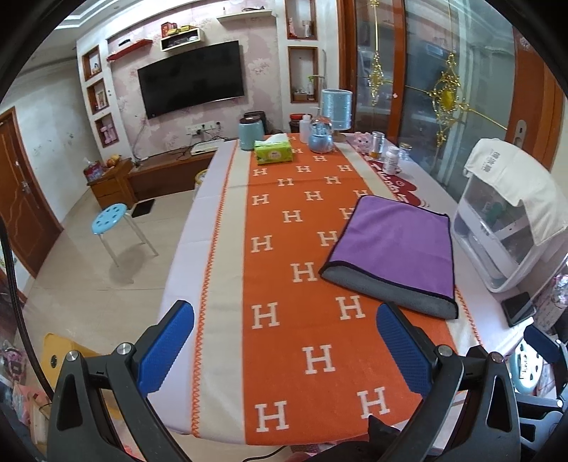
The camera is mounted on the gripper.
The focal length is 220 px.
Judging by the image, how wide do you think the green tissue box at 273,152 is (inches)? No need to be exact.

Roughly 5 in.

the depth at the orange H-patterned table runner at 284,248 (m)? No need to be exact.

I'd say 0.47 m.

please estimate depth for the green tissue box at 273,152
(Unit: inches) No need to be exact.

Its depth is about 29 in.

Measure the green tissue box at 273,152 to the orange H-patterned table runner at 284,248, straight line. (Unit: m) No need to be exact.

About 0.44 m, straight-line.

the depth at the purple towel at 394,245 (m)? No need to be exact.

I'd estimate 0.45 m.

